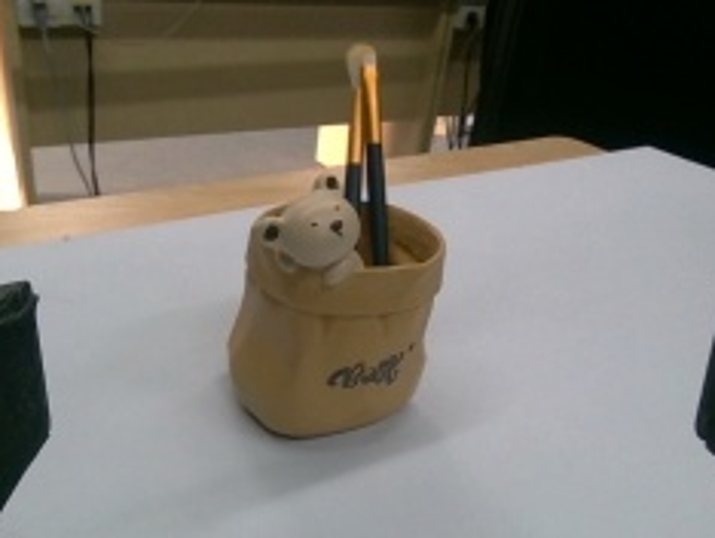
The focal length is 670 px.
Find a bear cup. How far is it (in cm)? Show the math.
Position in the image: (328, 337)
Endpoints: (243, 302), (423, 338)
Span in pixels = √((423 - 243)² + (338 - 302)²) = 184 px
Real span ≈ 7.3 cm
Depth = focal length × real span / span in pixels = 670 × 7.3 / 184 = 26.6 cm
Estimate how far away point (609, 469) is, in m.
0.271
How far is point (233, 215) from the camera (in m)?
0.451
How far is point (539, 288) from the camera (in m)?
0.400
